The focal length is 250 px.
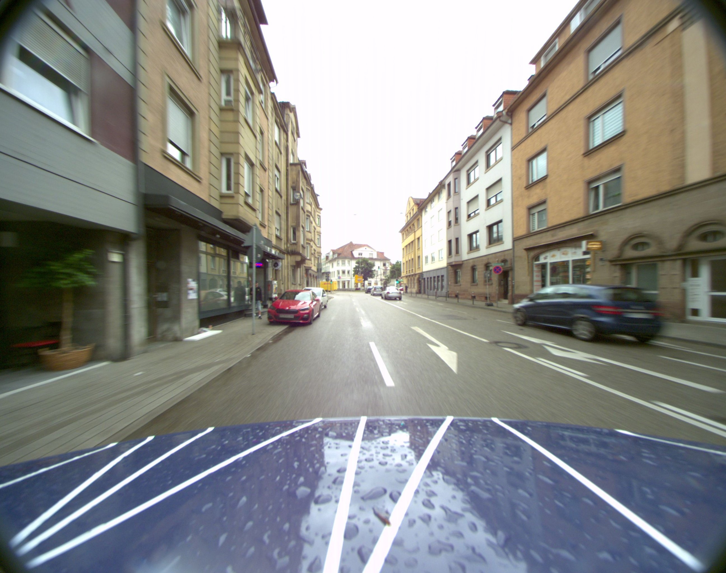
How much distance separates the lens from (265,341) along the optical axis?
7.81 metres

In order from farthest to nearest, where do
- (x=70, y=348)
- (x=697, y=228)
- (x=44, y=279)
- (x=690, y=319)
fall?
(x=697, y=228), (x=690, y=319), (x=70, y=348), (x=44, y=279)

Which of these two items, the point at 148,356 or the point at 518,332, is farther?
the point at 518,332

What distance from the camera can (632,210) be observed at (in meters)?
10.8

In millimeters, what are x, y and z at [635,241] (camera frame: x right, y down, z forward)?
(11390, -2002, 10692)

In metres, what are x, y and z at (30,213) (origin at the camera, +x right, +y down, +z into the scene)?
(-4.81, -1.09, 3.67)

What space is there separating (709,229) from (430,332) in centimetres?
990

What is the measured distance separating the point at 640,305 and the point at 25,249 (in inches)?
471

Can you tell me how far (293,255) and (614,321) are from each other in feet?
62.0

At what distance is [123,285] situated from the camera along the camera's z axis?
544cm

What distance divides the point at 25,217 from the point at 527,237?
2096cm

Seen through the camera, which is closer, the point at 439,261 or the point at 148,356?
the point at 148,356

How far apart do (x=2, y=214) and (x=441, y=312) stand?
15050 mm

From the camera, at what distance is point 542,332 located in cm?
856

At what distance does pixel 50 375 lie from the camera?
4434 mm

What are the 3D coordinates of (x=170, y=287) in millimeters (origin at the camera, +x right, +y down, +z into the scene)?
(-5379, -56, 7092)

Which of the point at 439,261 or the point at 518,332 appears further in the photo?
the point at 439,261

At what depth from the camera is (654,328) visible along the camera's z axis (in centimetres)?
537

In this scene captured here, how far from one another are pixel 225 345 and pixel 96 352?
2.63m

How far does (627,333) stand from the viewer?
572cm

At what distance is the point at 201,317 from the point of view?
27.0 feet

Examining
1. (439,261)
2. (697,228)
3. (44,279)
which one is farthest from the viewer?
(439,261)

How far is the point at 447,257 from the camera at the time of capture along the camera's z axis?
31.1 m
